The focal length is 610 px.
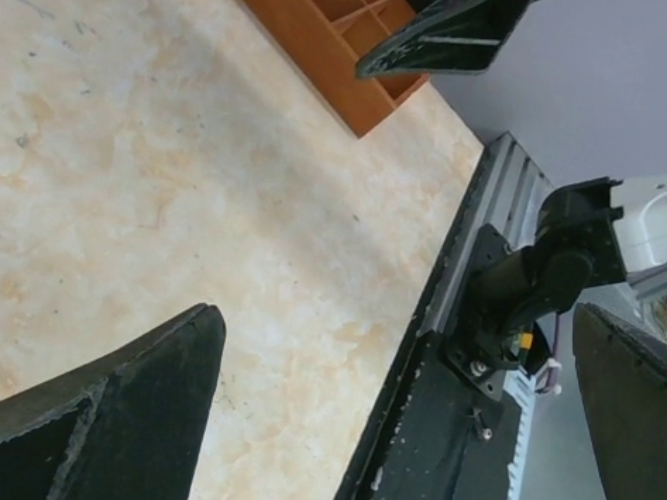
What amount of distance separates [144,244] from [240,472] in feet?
0.46

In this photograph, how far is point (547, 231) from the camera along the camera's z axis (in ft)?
1.51

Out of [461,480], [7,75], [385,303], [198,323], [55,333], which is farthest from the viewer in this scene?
[385,303]

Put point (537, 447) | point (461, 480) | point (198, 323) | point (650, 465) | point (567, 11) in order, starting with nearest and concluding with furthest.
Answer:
1. point (650, 465)
2. point (198, 323)
3. point (461, 480)
4. point (537, 447)
5. point (567, 11)

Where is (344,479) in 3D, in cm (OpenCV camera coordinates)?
(0.8, 14.1, 37.7)

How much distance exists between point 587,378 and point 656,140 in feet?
2.28

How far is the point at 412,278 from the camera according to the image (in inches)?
20.25

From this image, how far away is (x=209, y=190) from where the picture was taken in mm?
413

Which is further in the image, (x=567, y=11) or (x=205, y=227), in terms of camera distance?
(x=567, y=11)

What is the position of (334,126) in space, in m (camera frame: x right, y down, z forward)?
(0.002, -0.110, 0.541)

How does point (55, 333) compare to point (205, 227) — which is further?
point (205, 227)

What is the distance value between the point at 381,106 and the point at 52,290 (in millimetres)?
315

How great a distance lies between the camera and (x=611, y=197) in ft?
1.48

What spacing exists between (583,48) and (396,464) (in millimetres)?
539

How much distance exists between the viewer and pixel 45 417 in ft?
0.28

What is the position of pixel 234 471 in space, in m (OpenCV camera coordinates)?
(-0.052, 0.119, 0.335)

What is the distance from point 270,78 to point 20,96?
205 millimetres

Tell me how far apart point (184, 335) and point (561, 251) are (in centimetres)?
38.1

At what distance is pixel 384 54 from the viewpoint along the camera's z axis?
30.4cm

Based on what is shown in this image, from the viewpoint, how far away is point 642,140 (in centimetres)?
72.1

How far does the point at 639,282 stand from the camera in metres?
0.82

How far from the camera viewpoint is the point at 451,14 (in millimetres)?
289

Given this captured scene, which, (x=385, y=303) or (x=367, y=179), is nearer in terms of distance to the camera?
(x=385, y=303)
